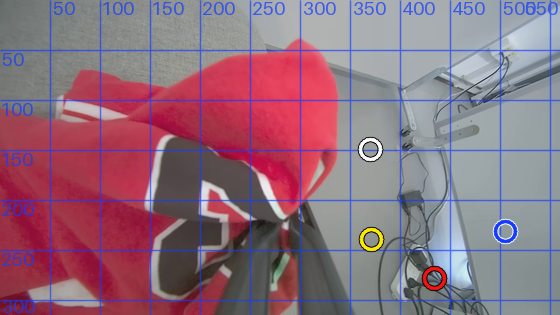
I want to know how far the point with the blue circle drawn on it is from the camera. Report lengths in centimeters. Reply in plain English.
Looking through the camera, the point with the blue circle drawn on it is about 64.9 cm away.
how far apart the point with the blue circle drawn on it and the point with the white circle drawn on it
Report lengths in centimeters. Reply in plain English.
As the crow flies, the point with the blue circle drawn on it to the point with the white circle drawn on it is 48.5 cm.
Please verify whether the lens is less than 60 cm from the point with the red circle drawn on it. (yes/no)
No.
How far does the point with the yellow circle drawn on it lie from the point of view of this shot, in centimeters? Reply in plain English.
Relative to the camera, the point with the yellow circle drawn on it sits at a depth of 70.5 cm.
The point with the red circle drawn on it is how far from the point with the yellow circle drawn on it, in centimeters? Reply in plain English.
In the real scene, the point with the yellow circle drawn on it and the point with the red circle drawn on it are separated by 35.3 cm, point to point.
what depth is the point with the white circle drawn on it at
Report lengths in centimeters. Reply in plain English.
The point with the white circle drawn on it lies at roughly 81.0 cm from the camera.
